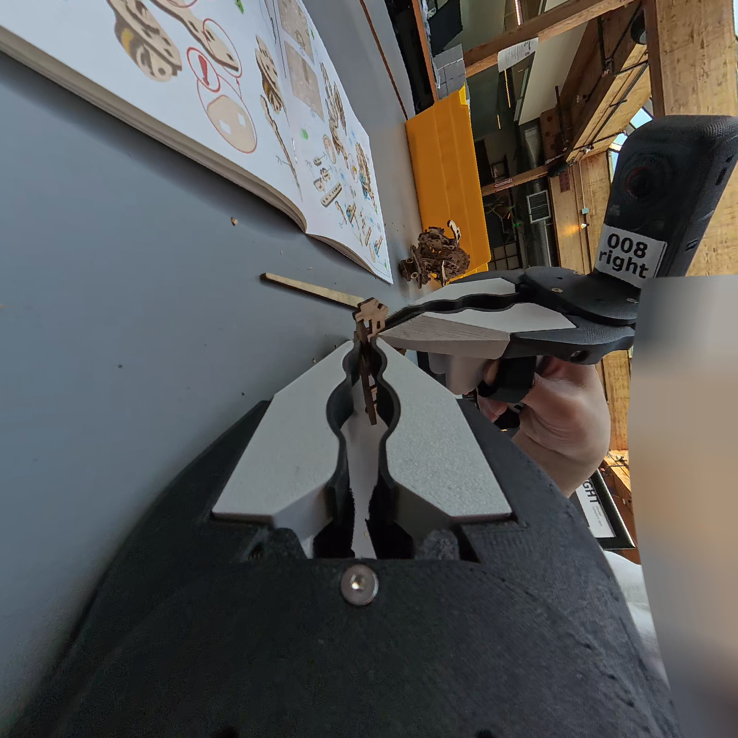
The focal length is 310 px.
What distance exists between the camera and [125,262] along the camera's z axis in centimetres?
7.5

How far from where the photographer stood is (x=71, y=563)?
0.190 ft

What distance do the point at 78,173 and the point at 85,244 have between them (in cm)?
1.6

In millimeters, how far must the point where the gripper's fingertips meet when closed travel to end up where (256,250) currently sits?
63

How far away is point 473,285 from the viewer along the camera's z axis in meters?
0.193

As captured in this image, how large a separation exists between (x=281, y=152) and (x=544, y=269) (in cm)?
17.9

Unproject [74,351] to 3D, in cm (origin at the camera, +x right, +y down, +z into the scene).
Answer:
(-6.0, -0.4, 6.3)

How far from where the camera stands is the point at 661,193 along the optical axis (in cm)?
15.3

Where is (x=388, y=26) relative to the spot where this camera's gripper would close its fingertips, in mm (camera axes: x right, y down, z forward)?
(32, -560, 366)

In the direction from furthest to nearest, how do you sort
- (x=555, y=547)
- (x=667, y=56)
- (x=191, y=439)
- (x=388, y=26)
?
(x=667, y=56), (x=388, y=26), (x=191, y=439), (x=555, y=547)

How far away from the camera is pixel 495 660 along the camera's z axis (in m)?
0.042

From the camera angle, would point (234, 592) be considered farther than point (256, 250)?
No

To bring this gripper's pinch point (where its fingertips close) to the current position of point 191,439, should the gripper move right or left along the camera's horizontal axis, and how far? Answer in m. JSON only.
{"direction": "left", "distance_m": 0.048}

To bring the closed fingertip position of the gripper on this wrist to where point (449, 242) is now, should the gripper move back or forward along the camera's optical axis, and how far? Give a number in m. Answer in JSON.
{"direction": "forward", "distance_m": 0.268}

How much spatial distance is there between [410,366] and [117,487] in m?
0.086

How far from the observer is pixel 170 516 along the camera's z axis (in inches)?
2.54

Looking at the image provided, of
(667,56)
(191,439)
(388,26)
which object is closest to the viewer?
(191,439)

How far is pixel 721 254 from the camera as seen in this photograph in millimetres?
3174

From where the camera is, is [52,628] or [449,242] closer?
[52,628]

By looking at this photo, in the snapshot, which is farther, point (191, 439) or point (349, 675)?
point (191, 439)

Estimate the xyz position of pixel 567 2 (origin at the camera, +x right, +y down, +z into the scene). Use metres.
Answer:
(2.116, -3.909, 3.306)

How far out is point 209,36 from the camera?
0.320 feet

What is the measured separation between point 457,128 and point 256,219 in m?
0.539

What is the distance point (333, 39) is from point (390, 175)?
14.0 centimetres

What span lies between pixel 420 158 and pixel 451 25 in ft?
12.575

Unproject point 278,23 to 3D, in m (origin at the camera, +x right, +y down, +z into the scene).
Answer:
(-0.046, -0.176, 0.158)

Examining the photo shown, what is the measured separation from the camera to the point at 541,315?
0.167 metres
